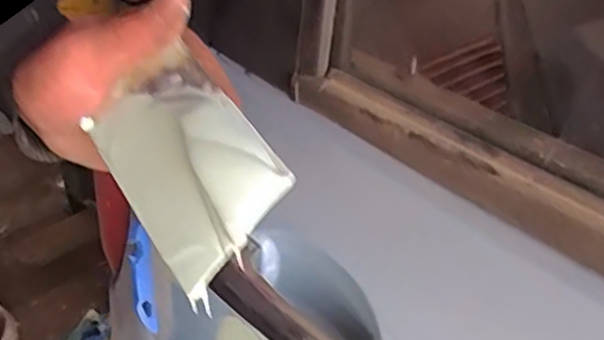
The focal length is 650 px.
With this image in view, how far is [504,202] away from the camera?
320 mm

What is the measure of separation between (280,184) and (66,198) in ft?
6.825

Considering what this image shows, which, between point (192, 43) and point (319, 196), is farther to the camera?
point (319, 196)

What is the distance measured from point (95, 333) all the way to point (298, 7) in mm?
1442

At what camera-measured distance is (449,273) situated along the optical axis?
1.077 ft

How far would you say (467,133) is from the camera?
0.347 metres

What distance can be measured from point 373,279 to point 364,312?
0.020 m

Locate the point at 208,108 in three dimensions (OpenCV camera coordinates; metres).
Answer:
(-0.042, -0.027, 0.290)

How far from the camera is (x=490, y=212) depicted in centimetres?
32.4

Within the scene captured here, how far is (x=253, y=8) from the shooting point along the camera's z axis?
0.448 metres

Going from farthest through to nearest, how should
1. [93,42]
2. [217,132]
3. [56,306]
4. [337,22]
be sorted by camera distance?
[56,306]
[337,22]
[93,42]
[217,132]

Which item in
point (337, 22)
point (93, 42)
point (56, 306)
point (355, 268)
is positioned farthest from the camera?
point (56, 306)

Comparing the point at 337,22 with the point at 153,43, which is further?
the point at 337,22

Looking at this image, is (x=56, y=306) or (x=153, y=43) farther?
(x=56, y=306)

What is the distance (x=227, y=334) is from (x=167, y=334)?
0.107 m

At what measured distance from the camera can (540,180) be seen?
316 millimetres

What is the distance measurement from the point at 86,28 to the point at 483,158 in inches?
8.22

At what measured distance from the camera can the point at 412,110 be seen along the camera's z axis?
0.373 m

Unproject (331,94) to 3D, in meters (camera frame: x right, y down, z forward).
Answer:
(0.019, -0.047, 0.404)

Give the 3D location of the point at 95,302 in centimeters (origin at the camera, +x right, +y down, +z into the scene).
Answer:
(-57.7, 37.0, 180.6)

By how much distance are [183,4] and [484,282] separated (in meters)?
0.196

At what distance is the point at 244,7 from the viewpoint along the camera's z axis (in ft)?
1.490

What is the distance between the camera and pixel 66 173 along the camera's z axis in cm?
216.9
